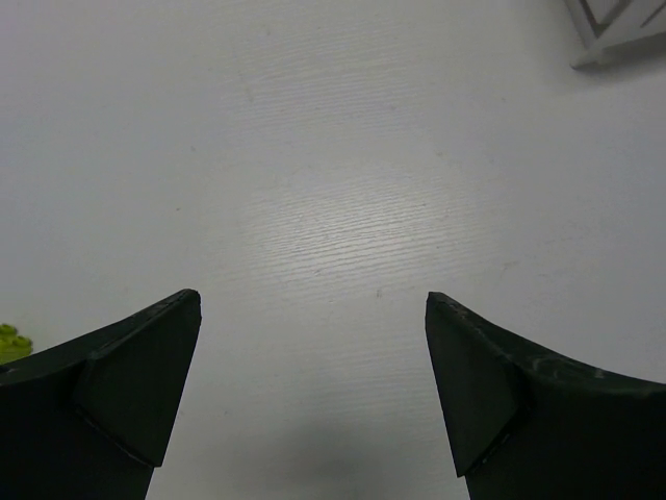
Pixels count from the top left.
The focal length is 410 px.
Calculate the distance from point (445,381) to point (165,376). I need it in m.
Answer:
about 0.08 m
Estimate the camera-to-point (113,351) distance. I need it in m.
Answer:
about 0.09 m
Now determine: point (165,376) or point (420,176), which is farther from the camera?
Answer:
point (420,176)
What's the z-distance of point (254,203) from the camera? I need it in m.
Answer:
about 0.33 m
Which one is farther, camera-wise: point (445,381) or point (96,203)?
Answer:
point (96,203)
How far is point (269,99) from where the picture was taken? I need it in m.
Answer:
about 0.34 m
